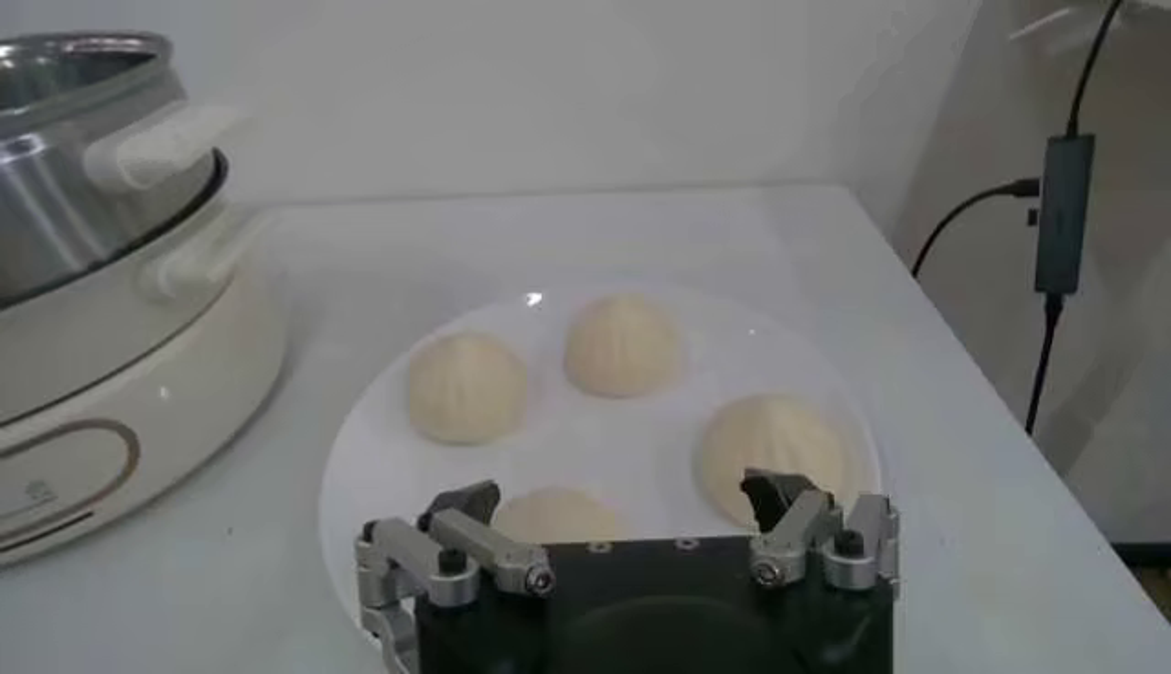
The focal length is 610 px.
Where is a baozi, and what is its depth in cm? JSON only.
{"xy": [623, 343], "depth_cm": 42.3}
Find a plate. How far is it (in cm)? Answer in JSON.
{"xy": [368, 458], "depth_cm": 36.4}
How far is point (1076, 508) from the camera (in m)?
0.33
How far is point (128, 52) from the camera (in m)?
0.39
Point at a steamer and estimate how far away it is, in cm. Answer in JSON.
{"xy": [110, 312], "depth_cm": 31.5}
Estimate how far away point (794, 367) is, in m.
0.41
